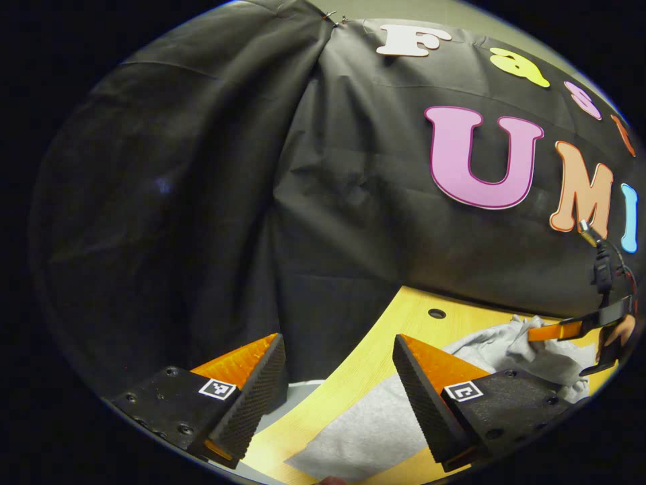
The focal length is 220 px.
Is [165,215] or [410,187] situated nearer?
[165,215]

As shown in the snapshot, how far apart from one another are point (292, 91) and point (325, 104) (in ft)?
0.379

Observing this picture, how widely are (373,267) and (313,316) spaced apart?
0.944 feet

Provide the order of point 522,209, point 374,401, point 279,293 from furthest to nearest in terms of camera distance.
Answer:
1. point 279,293
2. point 522,209
3. point 374,401

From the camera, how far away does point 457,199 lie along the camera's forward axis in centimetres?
48.7

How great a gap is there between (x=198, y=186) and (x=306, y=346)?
71.1cm

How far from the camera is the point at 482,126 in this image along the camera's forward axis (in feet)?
1.261

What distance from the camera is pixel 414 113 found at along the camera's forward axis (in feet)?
1.561

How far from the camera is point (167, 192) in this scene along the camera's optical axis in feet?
1.379

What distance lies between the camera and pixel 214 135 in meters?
0.451

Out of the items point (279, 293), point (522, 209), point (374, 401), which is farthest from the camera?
point (279, 293)

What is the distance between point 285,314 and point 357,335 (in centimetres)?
28.3

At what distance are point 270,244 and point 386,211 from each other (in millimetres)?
358

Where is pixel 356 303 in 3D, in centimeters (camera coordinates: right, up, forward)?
(11.1, -23.2, 68.8)

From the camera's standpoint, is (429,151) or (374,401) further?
(429,151)

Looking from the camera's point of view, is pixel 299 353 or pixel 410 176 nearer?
pixel 410 176

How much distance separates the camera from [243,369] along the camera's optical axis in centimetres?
8.6

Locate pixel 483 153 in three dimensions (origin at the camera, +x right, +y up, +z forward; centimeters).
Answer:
(42.2, 27.8, 41.0)

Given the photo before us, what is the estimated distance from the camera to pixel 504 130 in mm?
344

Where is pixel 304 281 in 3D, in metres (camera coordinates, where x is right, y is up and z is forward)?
(-0.060, -0.142, 0.674)

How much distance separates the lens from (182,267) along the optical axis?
1.524 ft

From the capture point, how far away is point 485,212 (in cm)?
45.4

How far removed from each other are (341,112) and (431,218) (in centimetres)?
44.7
